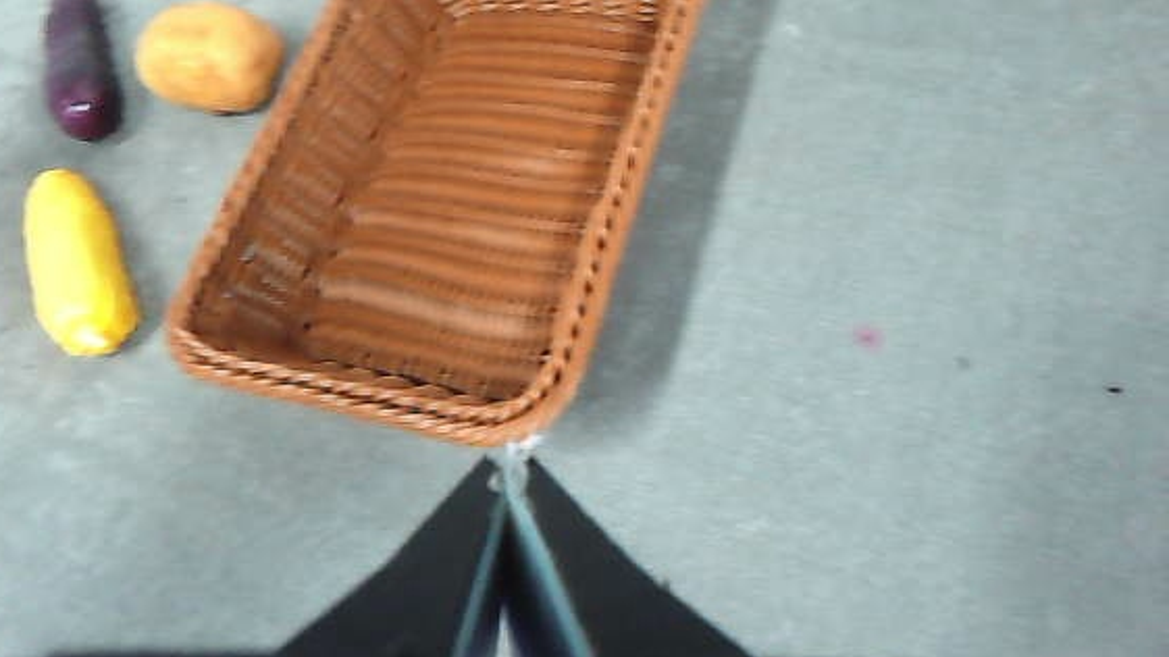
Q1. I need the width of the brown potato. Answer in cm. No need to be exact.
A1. 8

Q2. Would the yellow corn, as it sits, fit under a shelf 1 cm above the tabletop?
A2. no

